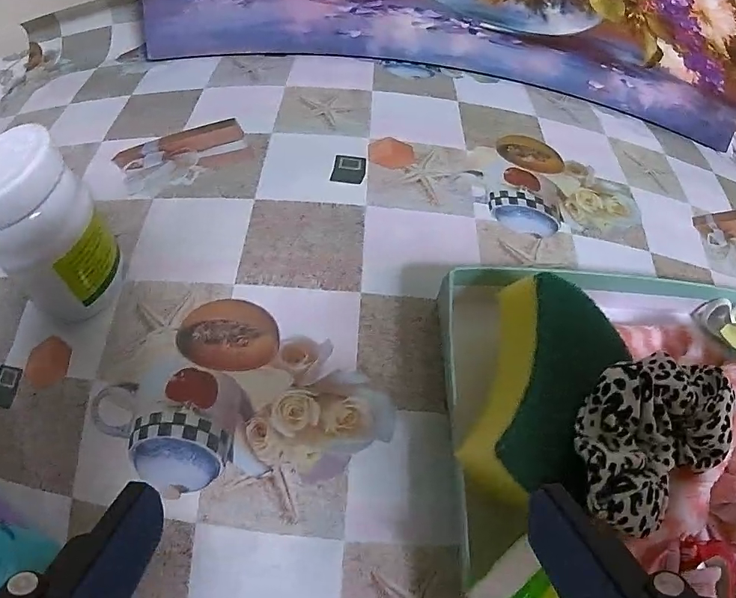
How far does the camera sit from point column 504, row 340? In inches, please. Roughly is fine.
7 in.
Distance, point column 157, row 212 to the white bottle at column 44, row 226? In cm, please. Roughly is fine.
10 cm.
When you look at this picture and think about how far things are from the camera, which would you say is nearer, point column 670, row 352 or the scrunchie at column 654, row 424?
The scrunchie at column 654, row 424.
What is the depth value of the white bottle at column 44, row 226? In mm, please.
161 mm.
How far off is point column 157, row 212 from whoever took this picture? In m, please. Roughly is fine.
0.26 m.
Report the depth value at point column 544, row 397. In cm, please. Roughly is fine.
16 cm.
